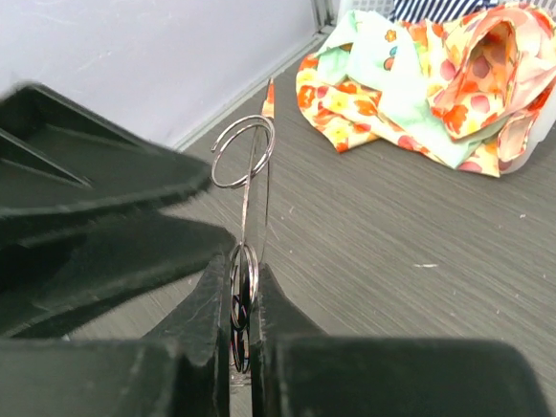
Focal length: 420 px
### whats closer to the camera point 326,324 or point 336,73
Point 326,324

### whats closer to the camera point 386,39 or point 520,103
Point 520,103

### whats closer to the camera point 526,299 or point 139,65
Point 526,299

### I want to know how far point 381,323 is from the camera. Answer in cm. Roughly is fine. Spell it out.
Forty-five centimetres

